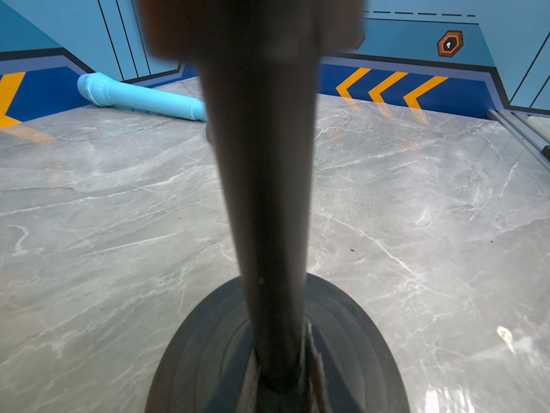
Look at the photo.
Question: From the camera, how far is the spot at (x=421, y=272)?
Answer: approximately 16.4 centimetres

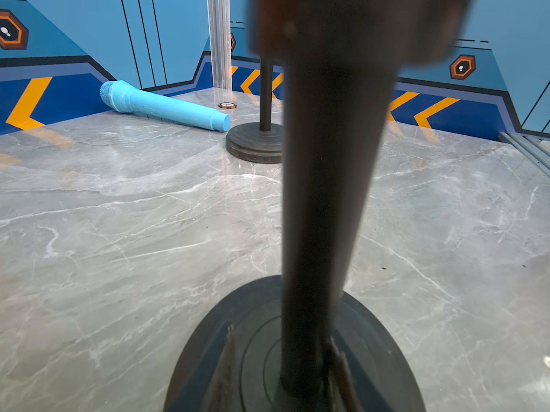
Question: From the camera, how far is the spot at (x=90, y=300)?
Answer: approximately 14.2 centimetres

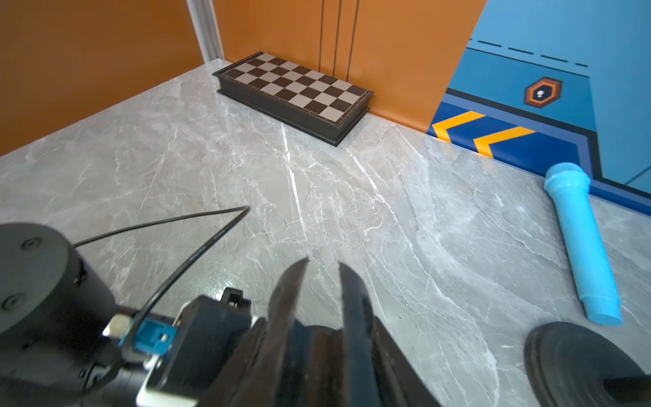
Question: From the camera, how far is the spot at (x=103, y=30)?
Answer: approximately 44.7 centimetres

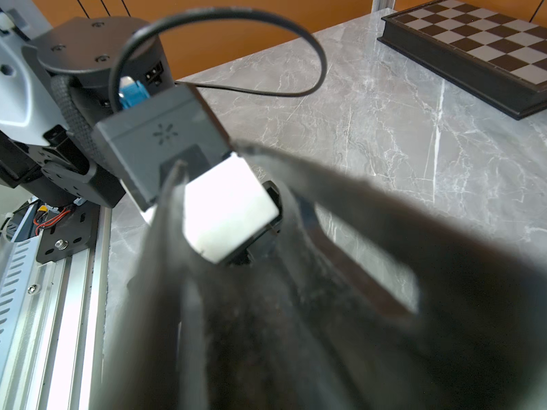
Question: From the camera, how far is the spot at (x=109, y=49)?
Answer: approximately 11.2 centimetres

